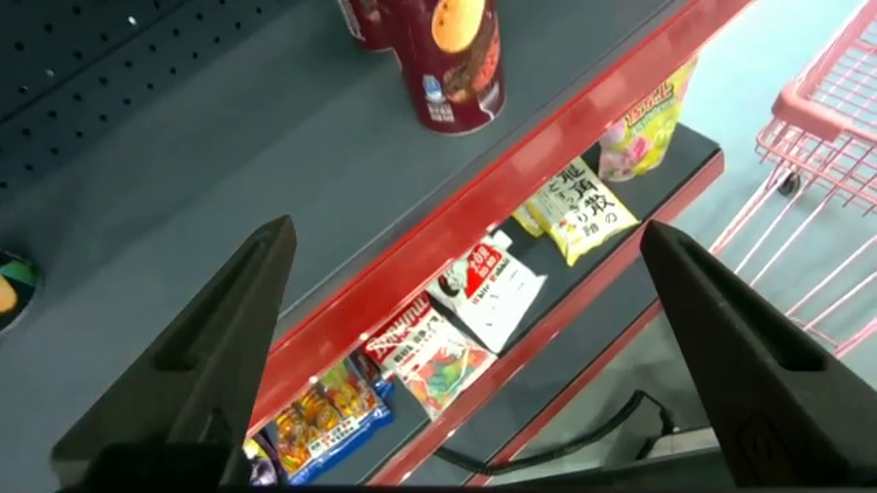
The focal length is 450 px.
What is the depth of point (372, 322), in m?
0.30
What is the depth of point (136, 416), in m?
0.07
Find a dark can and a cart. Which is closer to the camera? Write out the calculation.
Dark can: at (443, 32), depth ≈ 22.8 cm
Cart: at (796, 244), depth ≈ 109.7 cm
Depths: 22.8 < 109.7
Closer: dark can
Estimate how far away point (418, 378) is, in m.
0.64
